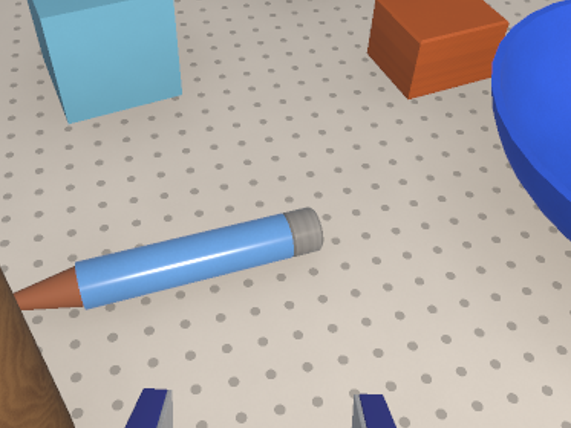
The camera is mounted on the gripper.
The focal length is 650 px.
camera range to the marker seen at [176, 262] (cm): 20.1
depth at the surface at [283, 145] (cm): 25.8
the surface at [254, 222] z-depth (cm): 21.2
the cube seen at [103, 26] observed depth (cm): 23.8
the surface at [530, 23] vs the surface at [224, 407] closest: surface at [224, 407]
distance from camera to the surface at [244, 159] (cm): 25.2
